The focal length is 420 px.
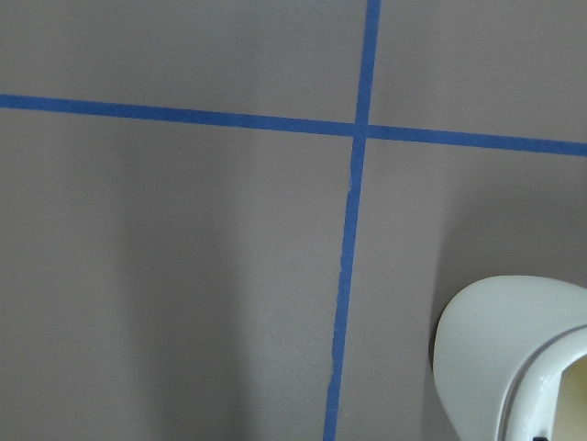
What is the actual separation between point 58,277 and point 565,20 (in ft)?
1.43

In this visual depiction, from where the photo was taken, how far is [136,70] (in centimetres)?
31.5

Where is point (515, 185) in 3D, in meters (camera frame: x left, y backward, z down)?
(-0.172, -0.329, -0.026)

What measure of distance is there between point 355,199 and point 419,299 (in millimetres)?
96

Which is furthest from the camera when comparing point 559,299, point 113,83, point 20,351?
point 20,351

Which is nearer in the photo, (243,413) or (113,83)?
(113,83)

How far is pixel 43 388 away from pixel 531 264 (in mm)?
406

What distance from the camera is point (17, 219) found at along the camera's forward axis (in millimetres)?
327

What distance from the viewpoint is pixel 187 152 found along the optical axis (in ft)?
1.06

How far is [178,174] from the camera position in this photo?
32.5cm

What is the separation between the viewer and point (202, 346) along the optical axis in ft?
1.12

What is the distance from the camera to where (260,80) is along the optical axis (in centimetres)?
31.7

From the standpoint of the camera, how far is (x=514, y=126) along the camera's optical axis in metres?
0.32

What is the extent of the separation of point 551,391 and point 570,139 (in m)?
0.21

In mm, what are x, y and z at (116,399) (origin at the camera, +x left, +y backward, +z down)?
(146, -346, 147)

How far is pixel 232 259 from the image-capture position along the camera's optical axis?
333 millimetres

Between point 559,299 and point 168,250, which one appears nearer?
point 559,299

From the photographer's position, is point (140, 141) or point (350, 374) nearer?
point (140, 141)

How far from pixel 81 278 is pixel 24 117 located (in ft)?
0.42

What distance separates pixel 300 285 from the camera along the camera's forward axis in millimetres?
337

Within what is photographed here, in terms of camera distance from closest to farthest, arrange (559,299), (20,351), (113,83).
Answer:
(559,299) < (113,83) < (20,351)

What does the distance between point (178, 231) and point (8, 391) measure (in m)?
0.20

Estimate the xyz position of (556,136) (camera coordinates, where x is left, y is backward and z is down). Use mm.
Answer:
(-201, -325, -63)
